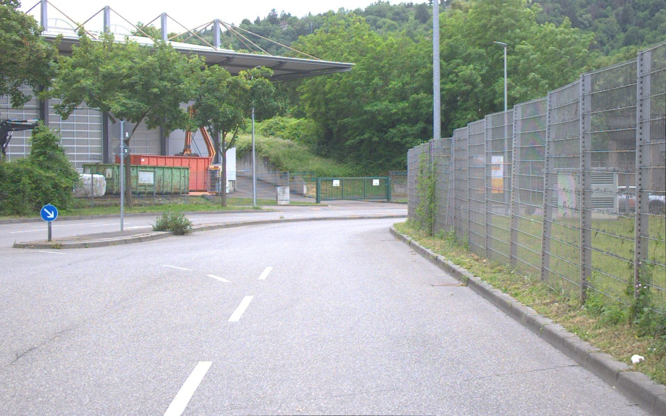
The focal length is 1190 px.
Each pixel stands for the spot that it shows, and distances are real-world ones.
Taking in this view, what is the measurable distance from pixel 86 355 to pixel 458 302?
626 centimetres

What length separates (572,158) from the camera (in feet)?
46.9

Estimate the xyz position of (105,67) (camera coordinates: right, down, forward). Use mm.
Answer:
(-11442, -6866, 60410)

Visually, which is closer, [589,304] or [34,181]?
[589,304]

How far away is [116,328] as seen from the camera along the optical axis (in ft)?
40.4

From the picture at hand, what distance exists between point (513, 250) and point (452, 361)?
8511 millimetres

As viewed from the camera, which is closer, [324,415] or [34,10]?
[324,415]

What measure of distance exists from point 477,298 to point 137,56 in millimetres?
46620

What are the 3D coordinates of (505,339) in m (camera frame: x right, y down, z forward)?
(1.71, 1.32, 11.62)

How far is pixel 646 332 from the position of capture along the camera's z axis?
10.2 metres

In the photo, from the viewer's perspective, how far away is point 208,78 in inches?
2614

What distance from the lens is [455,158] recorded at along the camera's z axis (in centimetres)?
2875

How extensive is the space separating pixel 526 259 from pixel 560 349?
646cm

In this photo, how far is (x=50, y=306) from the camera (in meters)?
14.5

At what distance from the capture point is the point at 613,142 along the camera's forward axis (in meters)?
11.6

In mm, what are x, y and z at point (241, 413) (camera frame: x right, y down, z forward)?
(-592, 1386, 7895)

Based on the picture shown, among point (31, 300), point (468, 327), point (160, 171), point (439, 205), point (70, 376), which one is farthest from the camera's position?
point (160, 171)

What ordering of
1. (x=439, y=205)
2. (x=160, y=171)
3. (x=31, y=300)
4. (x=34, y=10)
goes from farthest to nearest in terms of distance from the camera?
(x=160, y=171) > (x=34, y=10) > (x=439, y=205) > (x=31, y=300)

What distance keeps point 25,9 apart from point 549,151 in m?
37.4

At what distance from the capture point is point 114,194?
2608 inches

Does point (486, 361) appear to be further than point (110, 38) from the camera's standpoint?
No

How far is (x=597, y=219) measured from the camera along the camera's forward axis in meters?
12.5

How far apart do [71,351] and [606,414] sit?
16.4 ft
